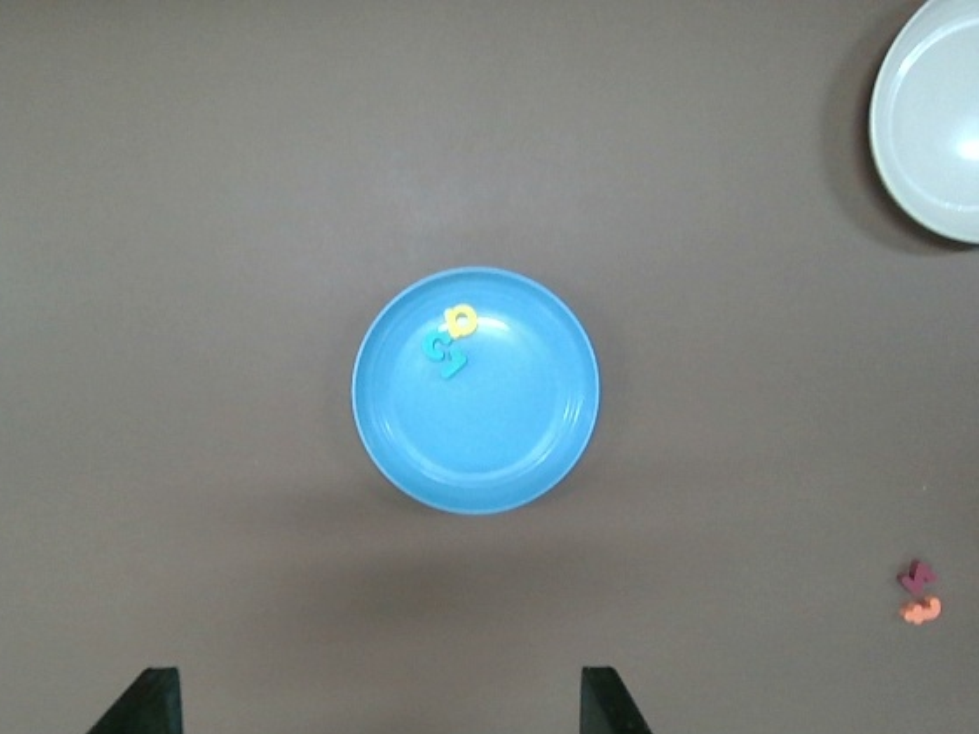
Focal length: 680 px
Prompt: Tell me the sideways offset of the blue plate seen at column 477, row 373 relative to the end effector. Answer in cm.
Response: Right by 5.2 cm

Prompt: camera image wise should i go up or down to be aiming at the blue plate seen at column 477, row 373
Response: Up

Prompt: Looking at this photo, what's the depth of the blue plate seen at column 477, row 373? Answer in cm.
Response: 55.8 cm

